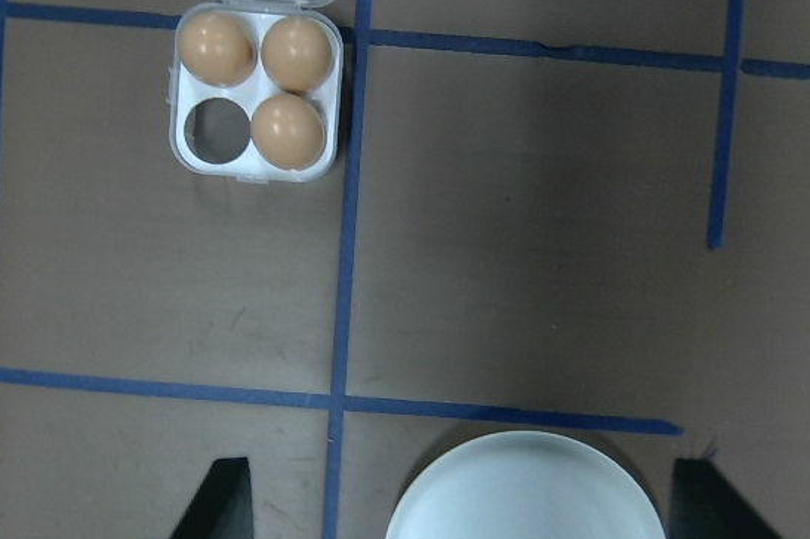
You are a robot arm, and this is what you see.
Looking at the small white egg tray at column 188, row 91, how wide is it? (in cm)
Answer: 10.3 centimeters
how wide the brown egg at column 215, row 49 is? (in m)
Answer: 0.039 meters
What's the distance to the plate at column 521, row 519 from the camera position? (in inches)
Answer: 17.4 inches
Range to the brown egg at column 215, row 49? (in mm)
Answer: 390 millimeters
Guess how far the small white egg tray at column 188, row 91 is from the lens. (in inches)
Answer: 16.2 inches
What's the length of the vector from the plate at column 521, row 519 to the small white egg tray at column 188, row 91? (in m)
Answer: 0.340 meters
